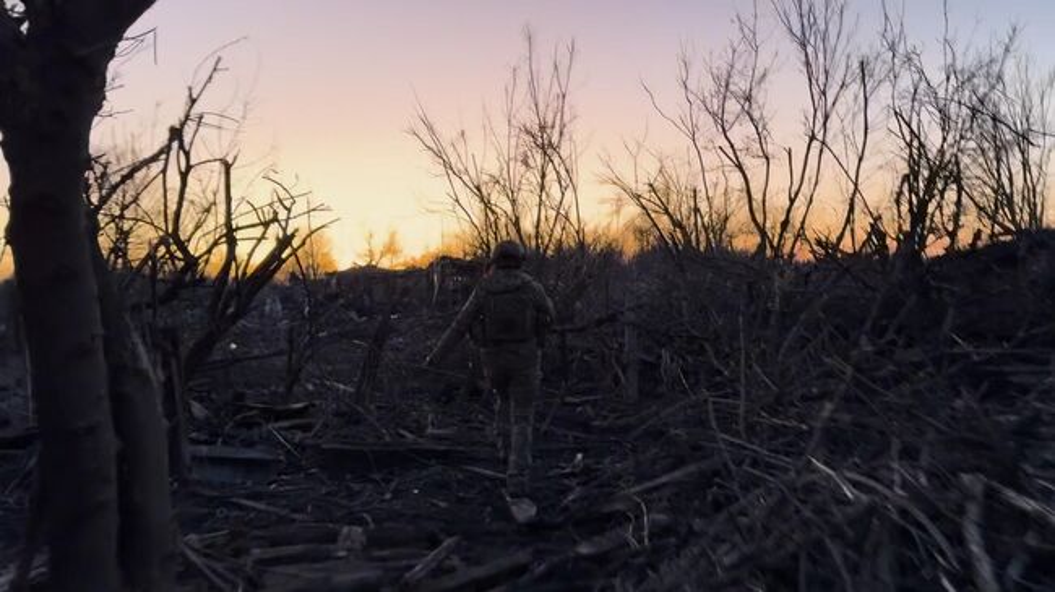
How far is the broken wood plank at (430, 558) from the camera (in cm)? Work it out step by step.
Edge pixels: (401, 587), (460, 537)
Actual size ≈ 42.5 cm
Apparent size = √((460 - 401)² + (587 - 537)²) = 77 px
Focal length ≈ 1060 px
Depth = focal length · actual size / apparent size = 1060 · 42.5 / 77 = 585.1 cm
